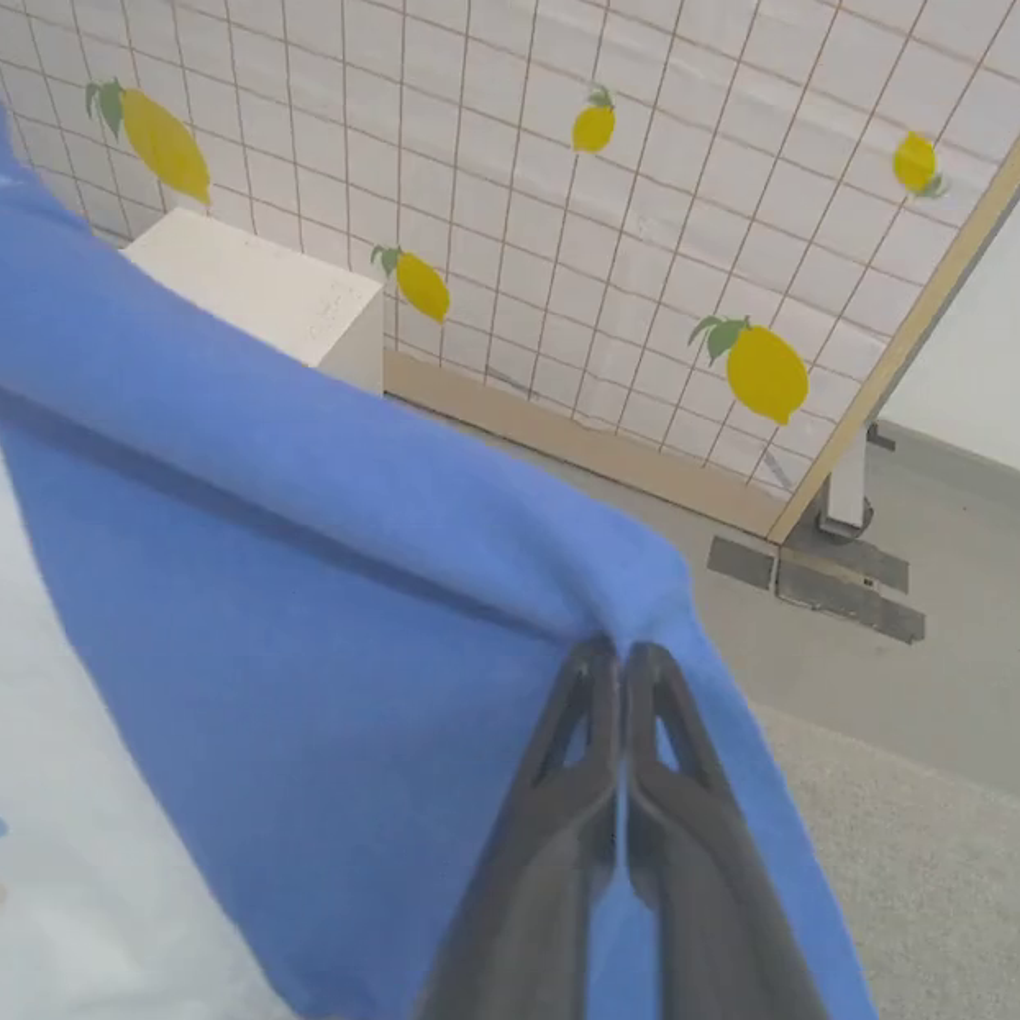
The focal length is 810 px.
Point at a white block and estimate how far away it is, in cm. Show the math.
Position in the image: (295, 300)
Edges: (142, 234), (383, 341)
Size in pixels = √((383 - 142)² + (341 - 234)²) = 264 px
Physical size ≈ 24.1 cm
Depth = focal length · physical size / size in pixels = 810 · 24.1 / 264 = 73.9 cm
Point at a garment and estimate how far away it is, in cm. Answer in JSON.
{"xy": [141, 592], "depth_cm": 13.0}
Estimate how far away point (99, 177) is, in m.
0.782
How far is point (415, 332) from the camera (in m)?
0.816
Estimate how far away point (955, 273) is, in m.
0.619
